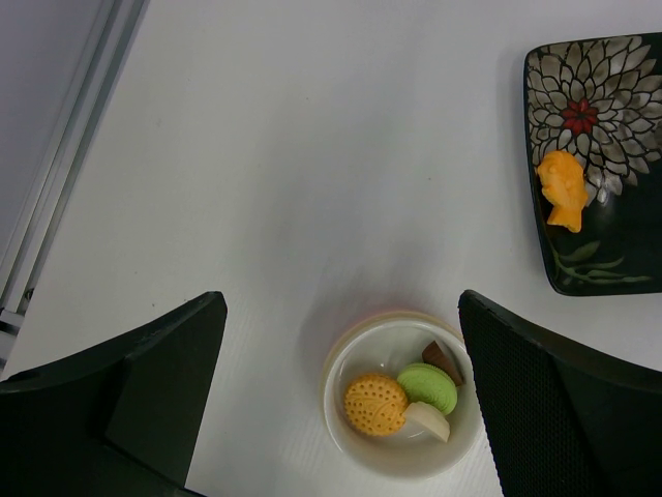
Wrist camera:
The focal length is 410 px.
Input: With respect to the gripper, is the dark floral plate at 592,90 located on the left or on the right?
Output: right
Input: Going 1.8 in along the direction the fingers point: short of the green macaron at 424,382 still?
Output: no
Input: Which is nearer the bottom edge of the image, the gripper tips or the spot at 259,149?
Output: the gripper tips
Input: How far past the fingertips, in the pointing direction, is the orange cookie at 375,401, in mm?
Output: 21
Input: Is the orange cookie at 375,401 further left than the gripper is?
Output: no
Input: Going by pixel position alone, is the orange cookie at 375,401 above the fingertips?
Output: no
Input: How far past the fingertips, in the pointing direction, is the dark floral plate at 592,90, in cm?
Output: 21.8
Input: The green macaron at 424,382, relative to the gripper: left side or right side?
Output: right
